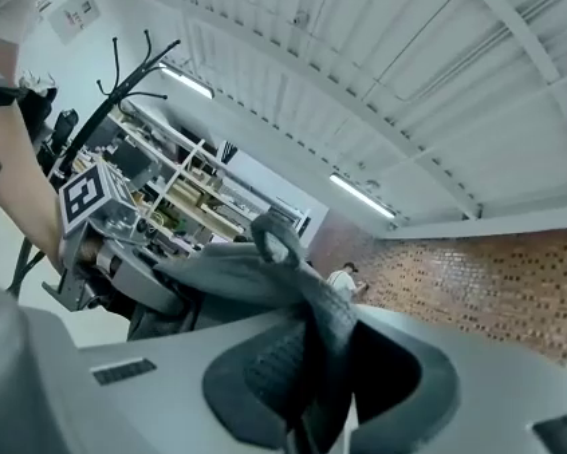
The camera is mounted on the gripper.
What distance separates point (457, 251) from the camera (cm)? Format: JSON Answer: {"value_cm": 193.2}
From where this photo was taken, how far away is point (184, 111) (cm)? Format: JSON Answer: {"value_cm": 372.1}
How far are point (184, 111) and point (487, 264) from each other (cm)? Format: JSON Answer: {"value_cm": 553.6}
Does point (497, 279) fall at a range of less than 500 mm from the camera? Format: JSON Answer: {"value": false}
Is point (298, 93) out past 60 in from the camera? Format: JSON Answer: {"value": true}
